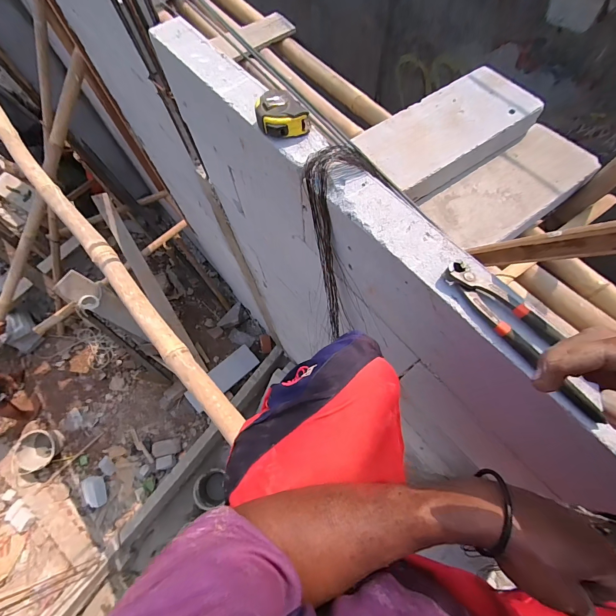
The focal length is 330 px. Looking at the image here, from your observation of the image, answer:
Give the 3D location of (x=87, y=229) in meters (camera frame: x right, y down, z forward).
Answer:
(-0.690, -0.247, 1.037)

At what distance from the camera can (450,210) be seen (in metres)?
0.796

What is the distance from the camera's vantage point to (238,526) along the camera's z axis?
0.271m

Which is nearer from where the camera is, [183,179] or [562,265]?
[562,265]

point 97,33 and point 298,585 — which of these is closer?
point 298,585

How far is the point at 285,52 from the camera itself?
4.091 feet

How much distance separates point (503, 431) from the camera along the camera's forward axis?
507 mm

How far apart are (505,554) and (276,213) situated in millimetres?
658

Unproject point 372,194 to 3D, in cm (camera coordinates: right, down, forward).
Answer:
(9.3, -16.4, 47.8)

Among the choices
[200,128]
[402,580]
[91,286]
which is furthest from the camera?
[91,286]

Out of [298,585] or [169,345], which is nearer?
[298,585]

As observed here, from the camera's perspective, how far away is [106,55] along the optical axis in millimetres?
1392

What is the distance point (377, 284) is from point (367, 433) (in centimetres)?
25.8

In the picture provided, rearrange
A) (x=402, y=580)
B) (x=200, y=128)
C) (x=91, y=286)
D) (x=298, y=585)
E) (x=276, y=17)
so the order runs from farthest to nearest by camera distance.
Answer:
1. (x=91, y=286)
2. (x=276, y=17)
3. (x=200, y=128)
4. (x=402, y=580)
5. (x=298, y=585)

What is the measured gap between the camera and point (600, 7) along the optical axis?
1.625 m

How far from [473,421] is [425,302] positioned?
0.264m

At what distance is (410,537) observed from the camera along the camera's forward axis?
26.2cm

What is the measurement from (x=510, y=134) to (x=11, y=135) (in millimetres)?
1731

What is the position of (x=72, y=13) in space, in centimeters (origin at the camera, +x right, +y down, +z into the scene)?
(-89.9, -112.4, 126.4)

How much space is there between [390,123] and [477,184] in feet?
0.872

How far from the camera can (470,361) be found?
453 millimetres

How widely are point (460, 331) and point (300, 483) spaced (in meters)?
0.266

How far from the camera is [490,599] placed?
36.1 cm
